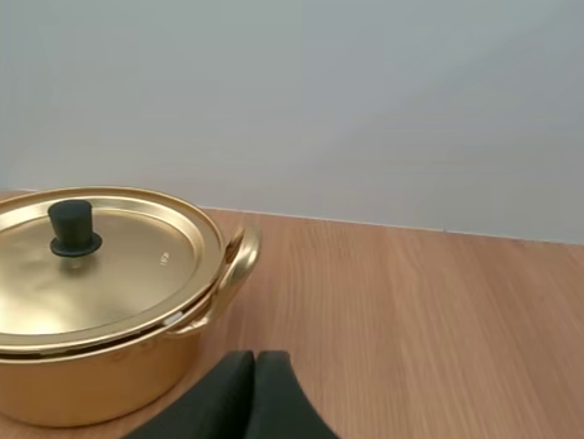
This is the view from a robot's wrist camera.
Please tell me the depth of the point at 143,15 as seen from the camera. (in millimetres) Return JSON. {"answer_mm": 425}
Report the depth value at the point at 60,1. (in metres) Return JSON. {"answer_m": 0.43}
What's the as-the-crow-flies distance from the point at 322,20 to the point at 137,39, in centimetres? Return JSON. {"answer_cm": 16}
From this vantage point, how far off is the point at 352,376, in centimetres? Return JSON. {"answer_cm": 31}
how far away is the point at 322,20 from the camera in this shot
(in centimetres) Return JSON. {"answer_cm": 41}
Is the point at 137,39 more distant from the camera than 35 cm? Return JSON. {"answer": true}
